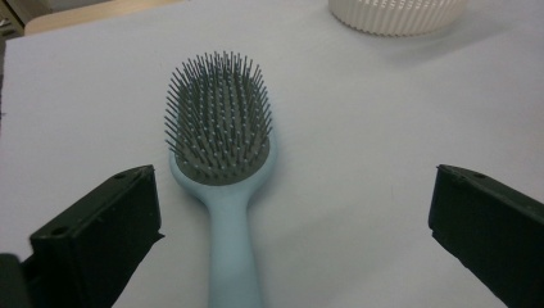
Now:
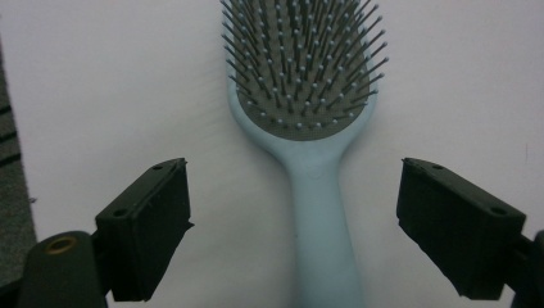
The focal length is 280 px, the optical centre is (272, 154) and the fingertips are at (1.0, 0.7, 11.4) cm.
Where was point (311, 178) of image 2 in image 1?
[225, 213]
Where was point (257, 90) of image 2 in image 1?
[188, 152]
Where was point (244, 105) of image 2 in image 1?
[179, 164]
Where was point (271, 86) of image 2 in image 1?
[198, 148]
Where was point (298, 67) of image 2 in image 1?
[212, 133]
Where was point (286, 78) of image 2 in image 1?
[206, 141]
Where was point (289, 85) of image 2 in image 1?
[209, 146]
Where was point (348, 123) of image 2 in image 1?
[253, 172]
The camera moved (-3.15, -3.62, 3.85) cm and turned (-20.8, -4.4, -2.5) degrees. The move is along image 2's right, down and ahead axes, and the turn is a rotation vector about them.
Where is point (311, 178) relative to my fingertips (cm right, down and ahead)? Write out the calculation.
Match in image 1: (225, 213)
Lens distortion: small
With the camera's turn undone = (225, 213) rotated by (20.8, 4.4, 2.5) degrees = (247, 108)
Parallax in y = 108 - 178 = -70 px
Pixels from centre = 108 - 154 = -46 px
Depth = (focal length × move down - pixels from centre × move ahead) / parallax = (280 × (-3.62) - (-46) × 3.85) / (-70) = (-1013.6 - (-177.1)) / (-70) = -836.5 / (-70) = 11.9 cm
Right of the camera = (x - centre x) × depth / focal length = (311 - 272) × 11.9 / 280 = 1.7 cm
Down from the camera = (y - centre y) × depth / focal length = (178 - 154) × 11.9 / 280 = 1.0 cm
From the fingertips = (right, down, depth) - fingertips = (1.7, 1.0, 11.9) - (1.0, 0.7, 11.4) = (0.7, 0.3, 0.5) cm
If I closed now, would that point be between the fingertips? yes
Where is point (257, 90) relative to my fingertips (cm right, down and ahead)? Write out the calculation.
Match in image 1: (188, 152)
Lens distortion: small
With the camera's turn undone = (188, 152) rotated by (20.8, 4.4, 2.5) degrees = (208, 43)
Parallax in x = 208 - 257 = -49 px
Pixels from centre = 208 - 272 = -64 px
Depth = (focal length × move right - pixels from centre × move ahead) / parallax = (280 × (-3.15) - (-64) × 3.85) / (-49) = (-882 - (-246.4)) / (-49) = -635.6 / (-49) = 13.0 cm
Right of the camera = (x - centre x) × depth / focal length = (257 - 272) × 13.0 / 280 = -0.7 cm
Down from the camera = (y - centre y) × depth / focal length = (90 - 154) × 13.0 / 280 = -3.0 cm
From the fingertips = (right, down, depth) - fingertips = (-0.7, -3.0, 13.0) - (1.0, 0.7, 11.4) = (-1.7, -3.7, 1.6) cm
If I closed now, would that point be between the fingertips? no
